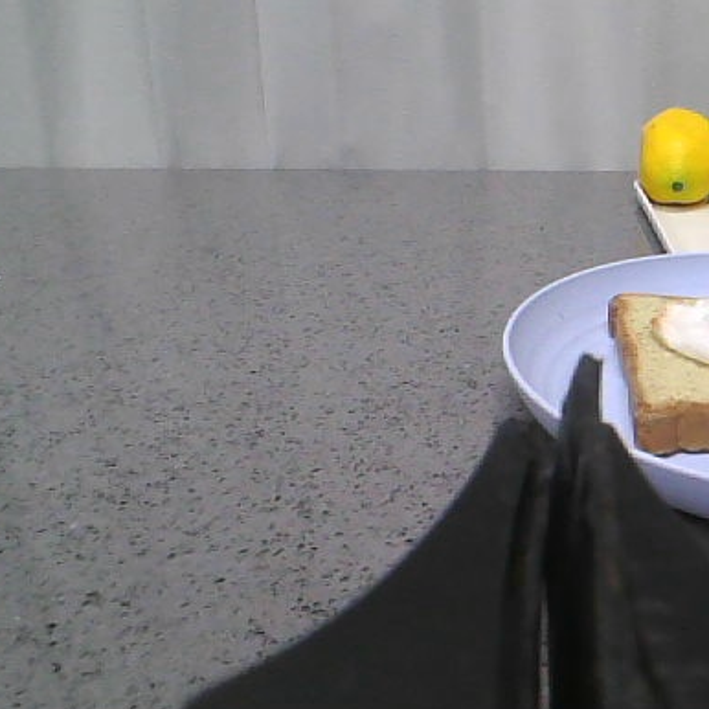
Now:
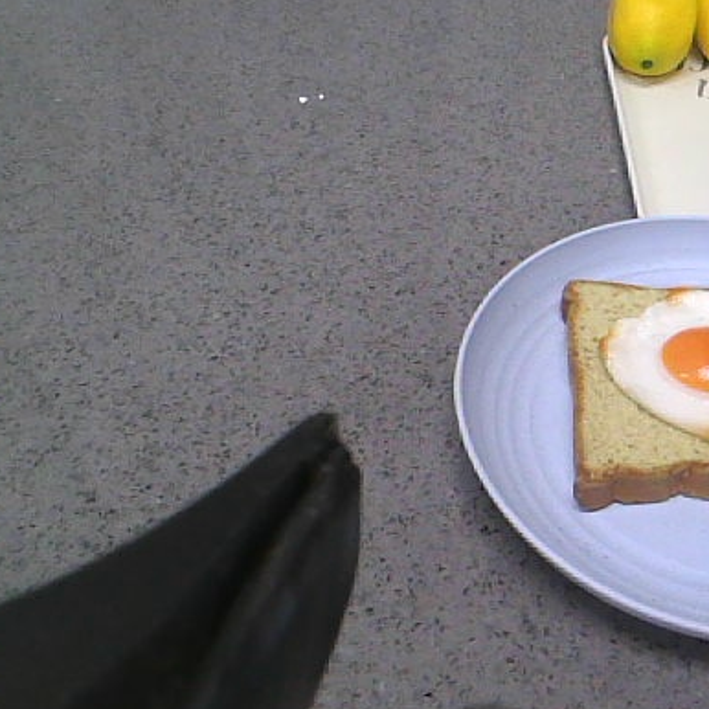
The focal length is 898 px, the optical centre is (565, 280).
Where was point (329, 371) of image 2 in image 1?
[370, 379]
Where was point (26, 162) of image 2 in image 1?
[85, 263]
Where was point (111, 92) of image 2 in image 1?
[172, 225]
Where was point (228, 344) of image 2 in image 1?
[268, 363]
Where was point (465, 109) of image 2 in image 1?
[506, 228]
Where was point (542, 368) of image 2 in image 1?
hidden
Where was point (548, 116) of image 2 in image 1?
[585, 230]
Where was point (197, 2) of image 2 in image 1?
[259, 179]
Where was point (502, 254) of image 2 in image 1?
hidden
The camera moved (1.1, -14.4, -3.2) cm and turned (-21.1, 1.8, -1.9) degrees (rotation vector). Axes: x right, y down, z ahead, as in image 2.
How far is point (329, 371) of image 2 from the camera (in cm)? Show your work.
Match in image 1: (370, 379)
Lens distortion: small
Corrected for the turn = (370, 379) rotated by (21.1, -1.8, 1.9) degrees = (336, 35)
Parallax in y = 35 − 371 = -336 px
Pixels from centre = 35 − 280 = -245 px
Depth = (focal length × move down − pixels from centre × move ahead) ÷ parallax = (898 × (-14.4) − (-245) × (-3.2)) ÷ (-336) = (-12931.2 − 784) ÷ (-336) = -13715.2 ÷ (-336) = 40.8 cm
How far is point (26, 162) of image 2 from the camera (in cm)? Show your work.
Match in image 1: (85, 263)
Lens distortion: small
Corrected for the turn = (85, 263) rotated by (21.1, -1.8, 1.9) degrees = (12, -109)
Parallax in y = -109 − 162 = -271 px
Pixels from centre = -109 − 280 = -389 px
Depth = (focal length × move down − pixels from centre × move ahead) ÷ parallax = (898 × (-14.4) − (-389) × (-3.2)) ÷ (-271) = (-12931.2 − 1244.8) ÷ (-271) = -14176 ÷ (-271) = 52.3 cm
